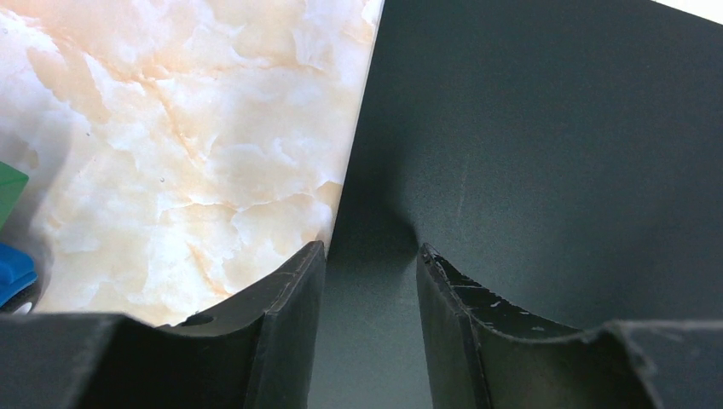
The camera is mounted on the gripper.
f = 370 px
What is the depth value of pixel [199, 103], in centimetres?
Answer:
13 cm
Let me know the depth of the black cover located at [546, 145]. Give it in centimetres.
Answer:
15 cm
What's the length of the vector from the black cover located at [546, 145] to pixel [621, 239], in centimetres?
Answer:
6 cm
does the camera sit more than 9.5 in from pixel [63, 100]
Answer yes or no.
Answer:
no
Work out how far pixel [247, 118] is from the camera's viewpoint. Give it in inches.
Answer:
5 in
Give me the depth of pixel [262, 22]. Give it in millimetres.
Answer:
127 mm
